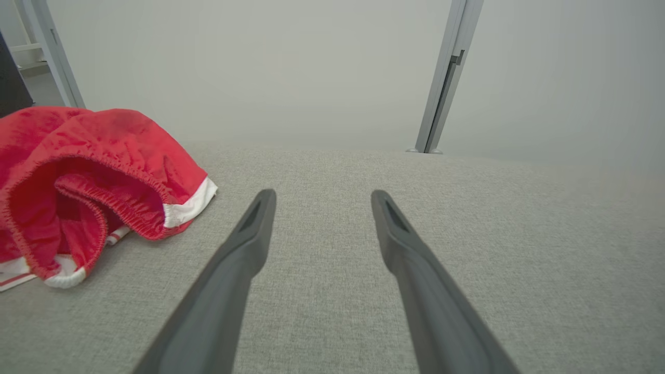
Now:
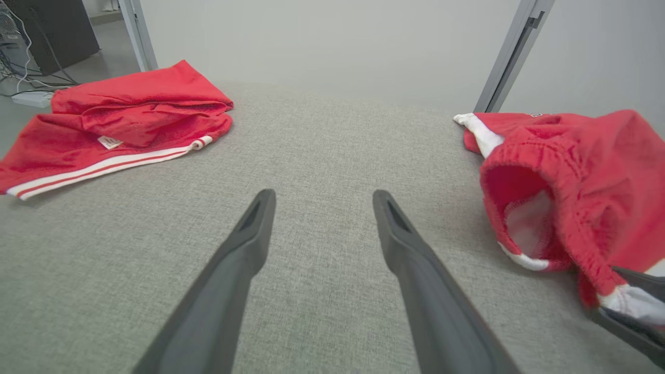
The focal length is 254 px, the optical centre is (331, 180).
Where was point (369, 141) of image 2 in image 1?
[303, 206]
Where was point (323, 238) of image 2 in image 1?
[246, 345]
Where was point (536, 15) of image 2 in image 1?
[457, 54]
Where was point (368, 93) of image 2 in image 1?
[315, 135]
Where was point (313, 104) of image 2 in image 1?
[248, 165]
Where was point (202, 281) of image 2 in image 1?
on the gripper
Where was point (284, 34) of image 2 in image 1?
[224, 85]
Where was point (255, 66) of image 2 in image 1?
[198, 117]
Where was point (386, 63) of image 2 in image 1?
[329, 106]
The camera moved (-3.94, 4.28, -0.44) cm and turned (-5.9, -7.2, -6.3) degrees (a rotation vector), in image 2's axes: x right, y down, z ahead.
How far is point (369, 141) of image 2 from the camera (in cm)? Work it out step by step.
Same point in image 1: (303, 206)
Lens distortion: small
Without the rotation = (303, 206) rotated by (5.9, 7.2, 6.3) degrees = (334, 178)
Shift in y = 178 - 141 = 37 px
Pixels from centre = 178 - 180 = -2 px
Depth = (focal length · move down - pixels from centre · move ahead) / shift = (254 · 4.28 - (-2) · (-0.44)) / 37 = (1087.12 - 0.88) / 37 = 1086.24 / 37 = 29.4 cm
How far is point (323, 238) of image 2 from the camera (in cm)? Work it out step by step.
Same point in image 1: (246, 345)
Lens distortion: small
Without the rotation = (246, 345) rotated by (5.9, 7.2, 6.3) degrees = (269, 298)
Shift in y = 298 - 238 = 60 px
Pixels from centre = 298 - 180 = 118 px
Depth = (focal length · move down - pixels from centre · move ahead) / shift = (254 · 4.28 - 118 · (-0.44)) / 60 = (1087.12 - (-51.92)) / 60 = 1139.04 / 60 = 19.0 cm
